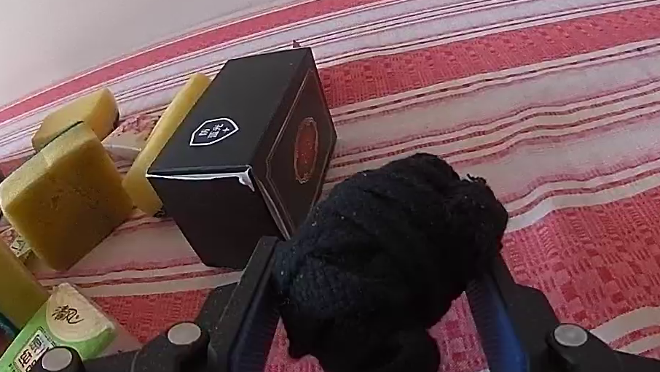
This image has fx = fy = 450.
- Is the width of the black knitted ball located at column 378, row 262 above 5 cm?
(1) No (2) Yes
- (1) No
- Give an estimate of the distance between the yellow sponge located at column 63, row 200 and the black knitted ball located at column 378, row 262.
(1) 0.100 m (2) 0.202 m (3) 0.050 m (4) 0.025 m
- (2) 0.202 m
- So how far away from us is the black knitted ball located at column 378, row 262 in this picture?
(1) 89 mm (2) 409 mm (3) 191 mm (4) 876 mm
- (1) 89 mm
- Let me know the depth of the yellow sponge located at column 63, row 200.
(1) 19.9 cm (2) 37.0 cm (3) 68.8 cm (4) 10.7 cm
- (1) 19.9 cm
